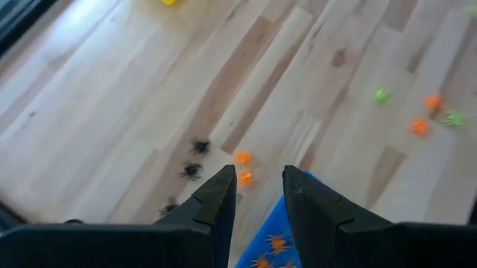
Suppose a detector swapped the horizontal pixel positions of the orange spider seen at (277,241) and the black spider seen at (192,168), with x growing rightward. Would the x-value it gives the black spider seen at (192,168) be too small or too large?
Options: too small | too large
too large
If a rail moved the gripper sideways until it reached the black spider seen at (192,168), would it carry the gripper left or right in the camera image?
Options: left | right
left
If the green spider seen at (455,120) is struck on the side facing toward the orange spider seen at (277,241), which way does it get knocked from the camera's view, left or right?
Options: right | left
right
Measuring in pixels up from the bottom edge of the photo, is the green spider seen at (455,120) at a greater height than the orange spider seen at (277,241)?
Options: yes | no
yes
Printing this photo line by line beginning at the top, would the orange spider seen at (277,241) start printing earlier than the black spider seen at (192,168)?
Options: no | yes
no
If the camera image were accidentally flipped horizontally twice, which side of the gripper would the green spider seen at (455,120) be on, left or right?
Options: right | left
right
